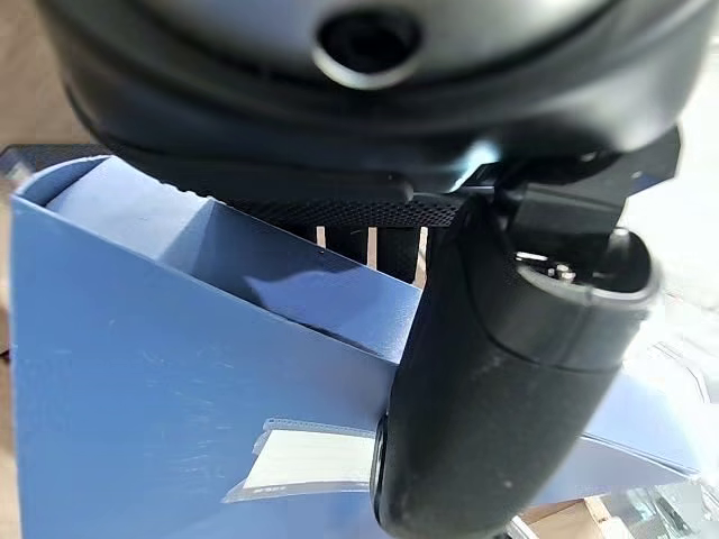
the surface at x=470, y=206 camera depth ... 0.07 m
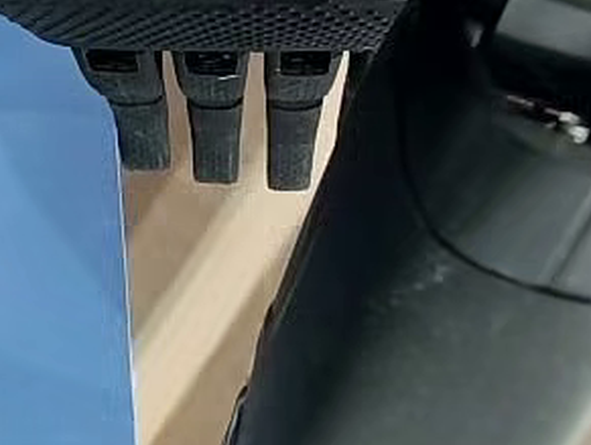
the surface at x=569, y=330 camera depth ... 0.07 m
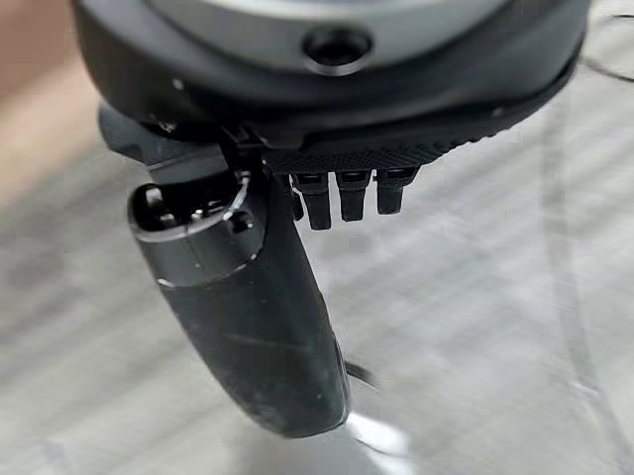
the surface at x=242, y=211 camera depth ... 0.07 m
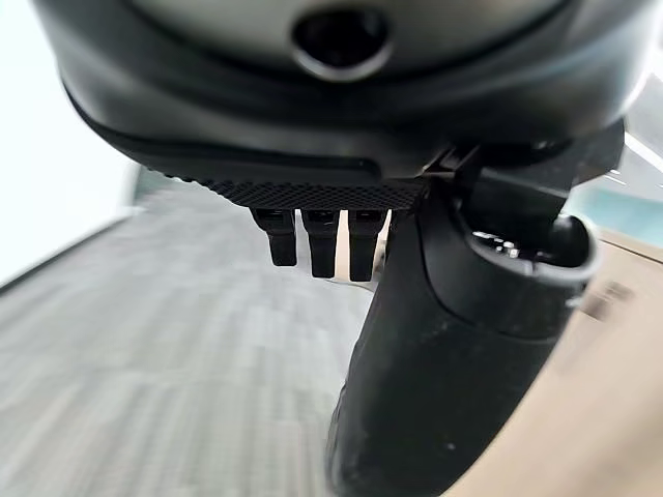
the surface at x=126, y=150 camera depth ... 0.06 m
